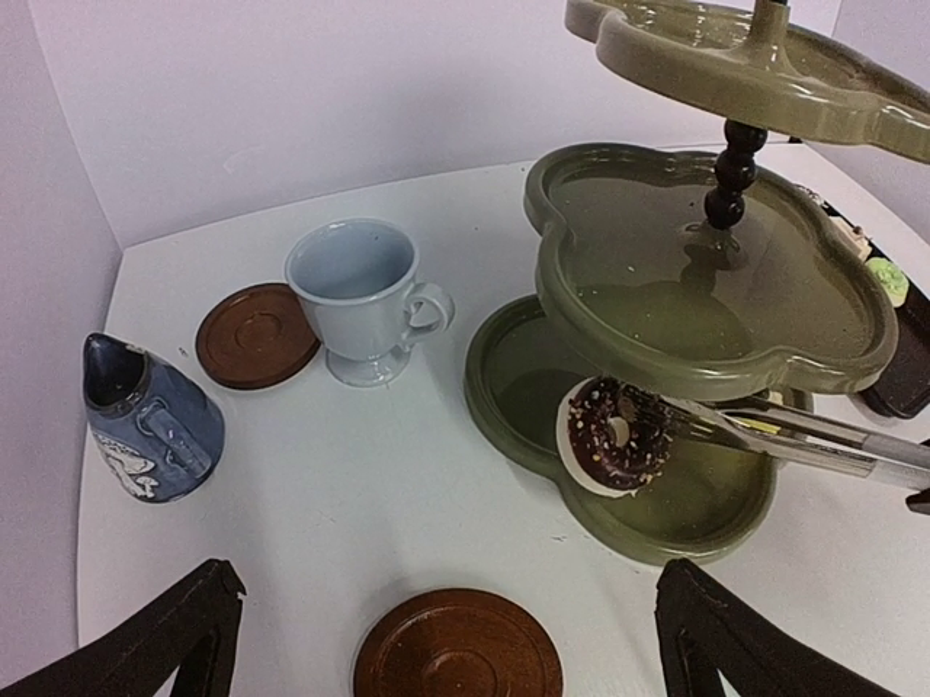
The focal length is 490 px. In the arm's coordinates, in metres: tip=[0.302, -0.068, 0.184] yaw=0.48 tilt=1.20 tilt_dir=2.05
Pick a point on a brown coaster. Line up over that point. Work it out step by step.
Brown coaster: pixel (446, 642)
Where the gripper would land: (446, 669)
Gap right in the image ≈ 0.001 m
Gap up in the image ≈ 0.015 m
Image right, in the arm's axes = (cos(yaw), sin(yaw)) = (cos(0.48), sin(0.48)) = (0.887, 0.462)
Image up, in the arm's axes = (-sin(yaw), cos(yaw)) = (-0.462, 0.887)
Move = gap right × image right + gap up × image up = 0.001 × (0.887, 0.462) + 0.015 × (-0.462, 0.887) = (-0.006, 0.014) m
Goal = tip + move = (0.302, -0.068) + (-0.006, 0.014) = (0.296, -0.054) m
Length of the move = √((-0.006)² + 0.014²) = 0.015 m
Already lined up (within 0.02 m)? 0.015 < 0.02, so yes
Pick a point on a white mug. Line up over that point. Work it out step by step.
White mug: pixel (350, 272)
Where the gripper would land: (446, 669)
Gap right in the image ≈ -0.070 m
Gap up in the image ≈ 0.249 m
Image right, in the arm's axes = (cos(yaw), sin(yaw)) = (cos(0.48), sin(0.48)) = (0.887, 0.462)
Image up, in the arm's axes = (-sin(yaw), cos(yaw)) = (-0.462, 0.887)
Move = gap right × image right + gap up × image up = -0.070 × (0.887, 0.462) + 0.249 × (-0.462, 0.887) = (-0.177, 0.189) m
Goal = tip + move = (0.302, -0.068) + (-0.177, 0.189) = (0.125, 0.121) m
Length of the move = √((-0.177)² + 0.189²) = 0.259 m
Already lined up (within 0.02 m)? 0.259 ≥ 0.02, so no
